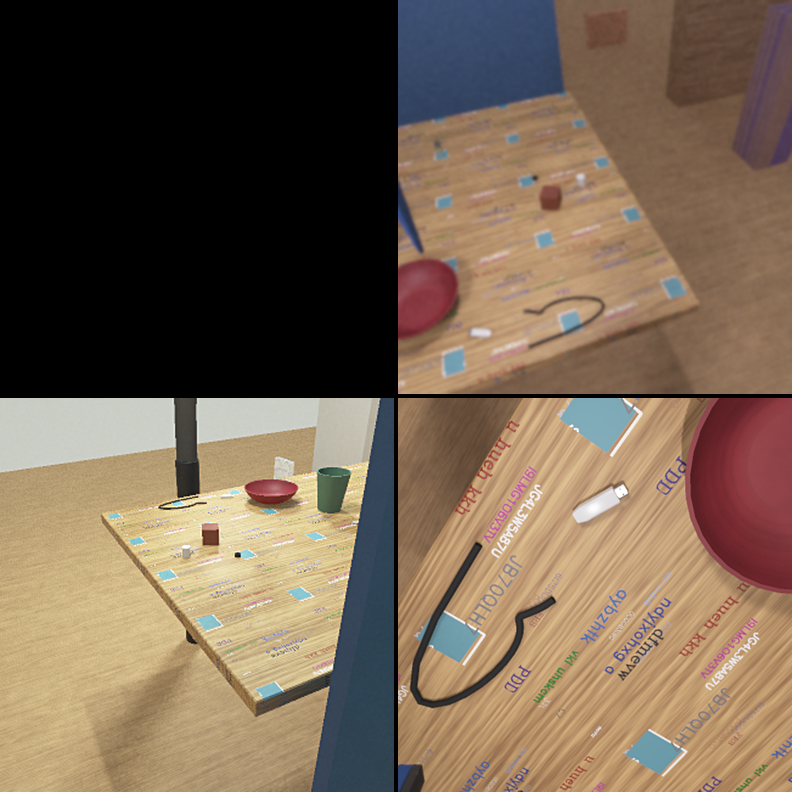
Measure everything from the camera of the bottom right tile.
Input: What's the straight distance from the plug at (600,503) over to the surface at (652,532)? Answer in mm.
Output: 43
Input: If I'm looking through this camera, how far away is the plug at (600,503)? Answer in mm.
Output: 357
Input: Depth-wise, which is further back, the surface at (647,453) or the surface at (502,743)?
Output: surface at (502,743)
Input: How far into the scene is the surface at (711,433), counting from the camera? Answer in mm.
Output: 326
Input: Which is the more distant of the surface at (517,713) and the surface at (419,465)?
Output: surface at (419,465)
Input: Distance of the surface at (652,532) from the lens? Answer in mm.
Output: 374
